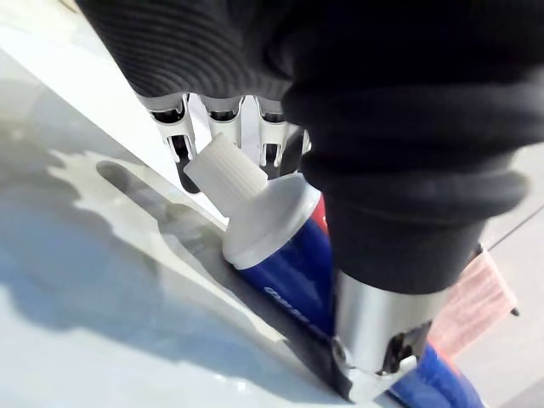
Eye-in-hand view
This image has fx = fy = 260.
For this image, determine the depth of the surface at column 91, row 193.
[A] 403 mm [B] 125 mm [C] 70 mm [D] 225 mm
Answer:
[C] 70 mm
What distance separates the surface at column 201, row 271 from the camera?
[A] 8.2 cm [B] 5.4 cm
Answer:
[A] 8.2 cm
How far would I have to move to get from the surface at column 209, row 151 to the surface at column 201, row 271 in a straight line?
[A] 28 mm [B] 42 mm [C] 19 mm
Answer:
[B] 42 mm
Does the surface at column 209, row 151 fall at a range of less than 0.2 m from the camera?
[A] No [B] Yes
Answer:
[B] Yes
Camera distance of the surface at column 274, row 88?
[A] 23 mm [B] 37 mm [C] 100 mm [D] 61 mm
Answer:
[D] 61 mm
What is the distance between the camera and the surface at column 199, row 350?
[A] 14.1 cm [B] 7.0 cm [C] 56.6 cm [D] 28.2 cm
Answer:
[B] 7.0 cm
